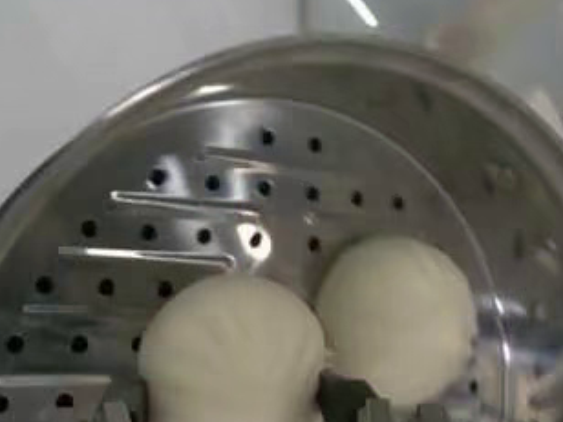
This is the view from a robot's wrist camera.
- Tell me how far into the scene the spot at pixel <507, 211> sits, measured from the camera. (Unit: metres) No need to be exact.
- 0.30 m.
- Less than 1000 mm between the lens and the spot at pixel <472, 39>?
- Yep.
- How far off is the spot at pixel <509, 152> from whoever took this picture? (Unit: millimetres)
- 271 mm.
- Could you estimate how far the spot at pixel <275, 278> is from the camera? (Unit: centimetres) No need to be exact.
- 27 cm.
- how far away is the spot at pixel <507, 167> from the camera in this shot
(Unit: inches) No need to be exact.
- 11 in.
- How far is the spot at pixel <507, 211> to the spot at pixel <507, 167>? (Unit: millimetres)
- 30 mm.
